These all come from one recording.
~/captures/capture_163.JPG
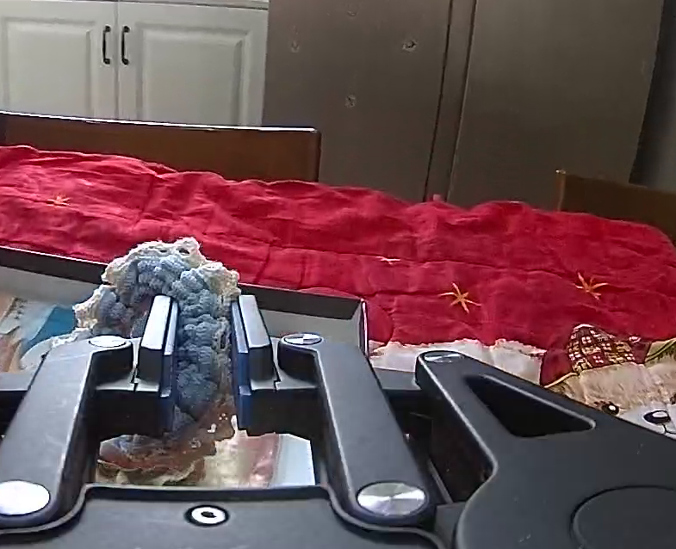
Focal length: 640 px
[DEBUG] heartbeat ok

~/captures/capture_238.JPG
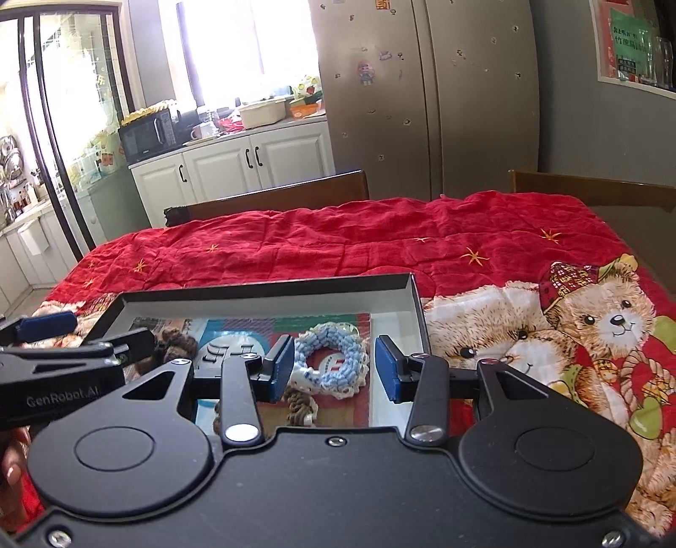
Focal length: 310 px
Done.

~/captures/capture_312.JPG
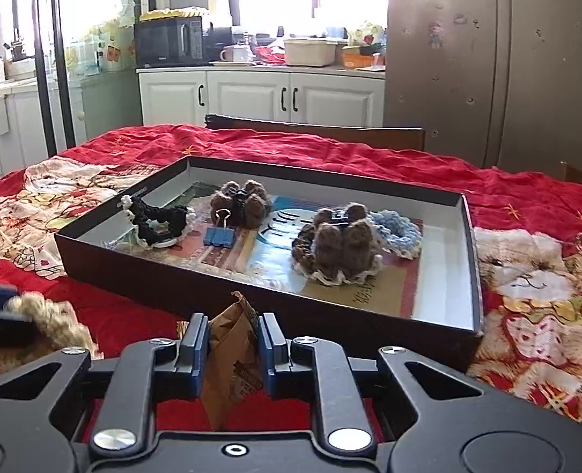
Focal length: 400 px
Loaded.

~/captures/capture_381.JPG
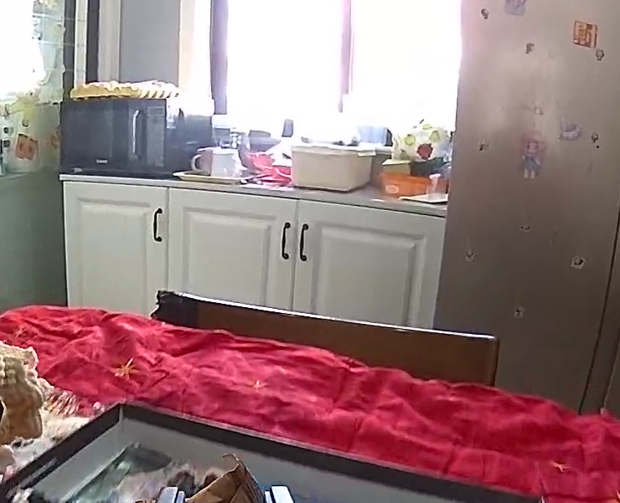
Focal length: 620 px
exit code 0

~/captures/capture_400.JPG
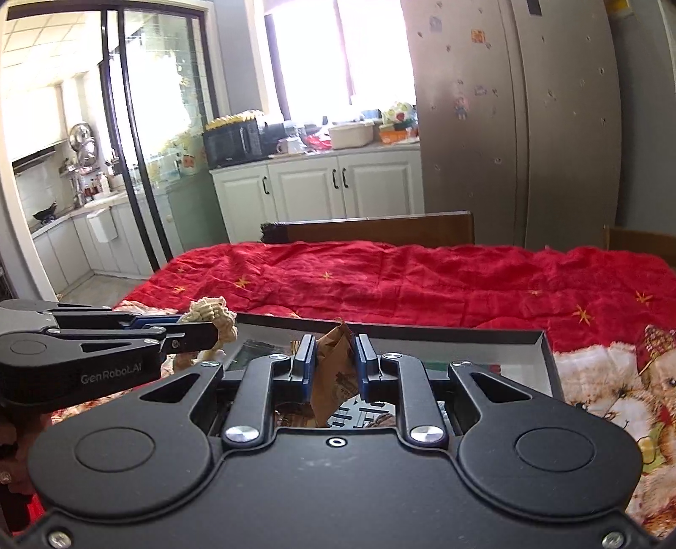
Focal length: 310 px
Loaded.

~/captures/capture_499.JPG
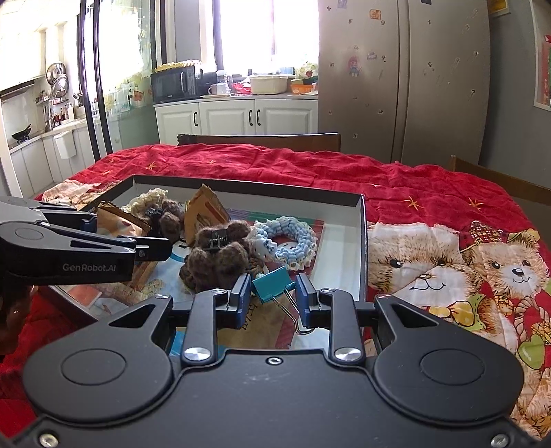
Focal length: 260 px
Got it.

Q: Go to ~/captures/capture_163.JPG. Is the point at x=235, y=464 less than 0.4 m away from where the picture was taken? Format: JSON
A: {"value": true}
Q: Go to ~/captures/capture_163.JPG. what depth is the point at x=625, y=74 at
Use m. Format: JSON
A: {"value_m": 1.35}
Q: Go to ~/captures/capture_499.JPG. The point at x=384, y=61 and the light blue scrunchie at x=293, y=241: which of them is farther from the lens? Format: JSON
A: {"value": "point at x=384, y=61"}
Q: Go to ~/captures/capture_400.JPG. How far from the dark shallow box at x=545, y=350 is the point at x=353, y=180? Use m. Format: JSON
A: {"value_m": 1.56}
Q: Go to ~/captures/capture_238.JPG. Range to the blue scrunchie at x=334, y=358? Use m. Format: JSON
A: {"value_m": 0.24}
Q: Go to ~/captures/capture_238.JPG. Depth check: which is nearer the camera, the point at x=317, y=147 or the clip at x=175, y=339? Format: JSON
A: {"value": "clip at x=175, y=339"}
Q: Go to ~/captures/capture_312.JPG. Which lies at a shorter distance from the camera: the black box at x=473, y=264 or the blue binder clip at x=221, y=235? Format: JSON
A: {"value": "black box"}
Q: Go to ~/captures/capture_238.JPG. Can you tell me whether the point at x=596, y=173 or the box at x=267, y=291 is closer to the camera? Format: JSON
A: {"value": "box at x=267, y=291"}
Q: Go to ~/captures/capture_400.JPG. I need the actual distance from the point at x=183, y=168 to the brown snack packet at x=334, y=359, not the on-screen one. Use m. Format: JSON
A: {"value_m": 2.18}
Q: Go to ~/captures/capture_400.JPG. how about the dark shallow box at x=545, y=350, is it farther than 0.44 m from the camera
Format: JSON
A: {"value": false}
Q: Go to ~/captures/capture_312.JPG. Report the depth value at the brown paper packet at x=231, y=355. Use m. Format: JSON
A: {"value_m": 0.14}
